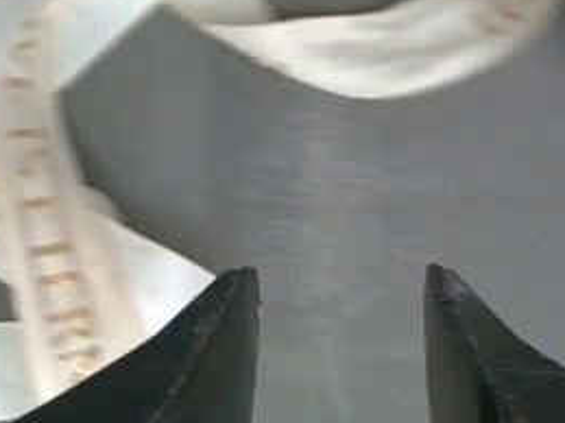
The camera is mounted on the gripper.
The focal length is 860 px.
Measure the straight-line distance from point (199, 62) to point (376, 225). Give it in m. I get 0.067 m.
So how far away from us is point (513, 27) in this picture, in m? Maybe 0.224 m.
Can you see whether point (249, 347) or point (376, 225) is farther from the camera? That's point (376, 225).
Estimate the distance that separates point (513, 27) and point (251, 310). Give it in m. roughly 0.126 m
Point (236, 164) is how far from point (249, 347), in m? Straight line: 0.089 m.
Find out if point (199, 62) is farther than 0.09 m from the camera yes
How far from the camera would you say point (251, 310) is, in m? 0.140 m.
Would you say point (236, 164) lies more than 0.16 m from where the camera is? yes
